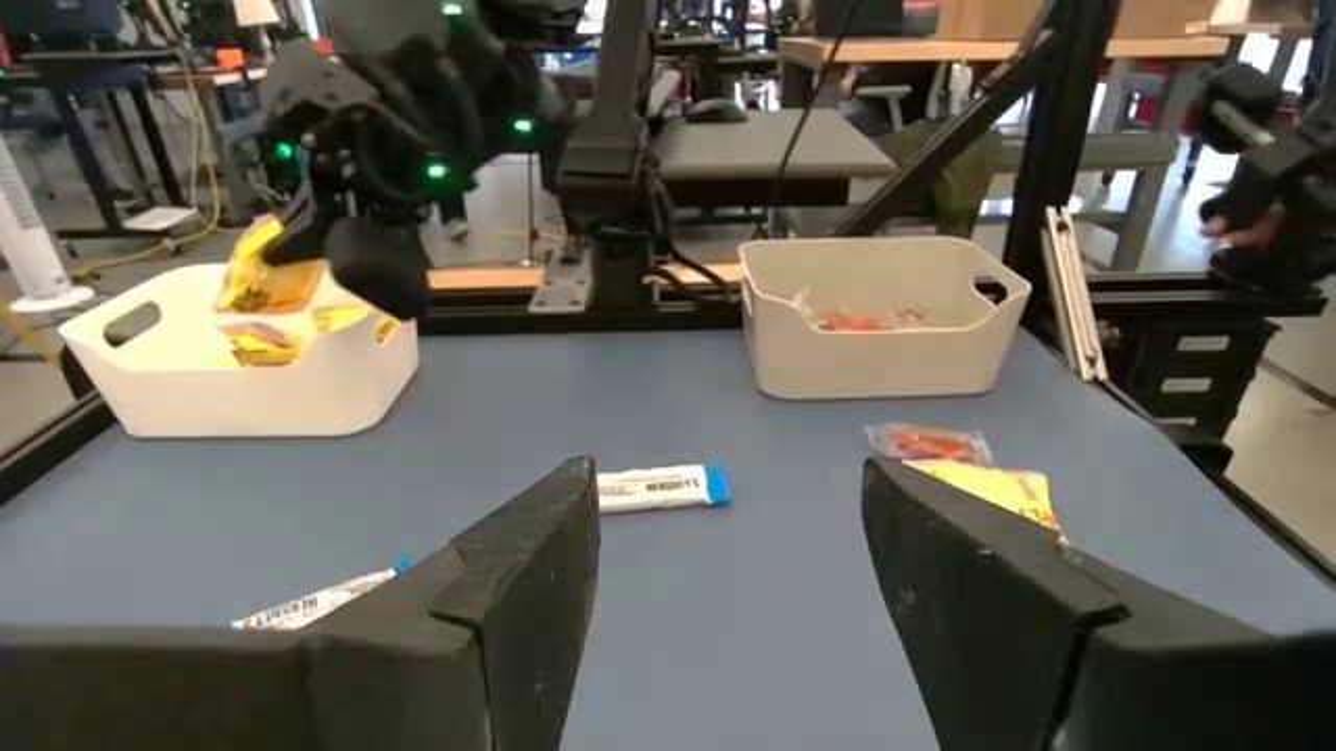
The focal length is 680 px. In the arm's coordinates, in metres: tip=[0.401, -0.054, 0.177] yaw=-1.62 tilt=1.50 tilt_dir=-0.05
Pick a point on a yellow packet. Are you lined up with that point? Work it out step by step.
Yellow packet: at (266, 288)
Going straight down, the gripper lands: below the image
Offset right in the image ≈ -0.281 m
Offset up in the image ≈ 0.337 m
Image right, in the arm's axes = (cos(yaw), sin(yaw)) = (cos(-1.62), sin(-1.62)) = (-0.049, -0.999)
Image up, in the arm's axes = (-sin(yaw), cos(yaw)) = (0.999, -0.049)
Move = offset right × image right + offset up × image up = -0.281 × (-0.049, -0.999) + 0.337 × (0.999, -0.049) = (0.350, 0.264) m
New position = tip + move = (0.401, -0.054) + (0.350, 0.264) = (0.751, 0.210) m
Distance to move = √(0.350² + 0.264²) = 0.438 m
Lined up (within 0.02 m)? 0.438 ≥ 0.02, so no
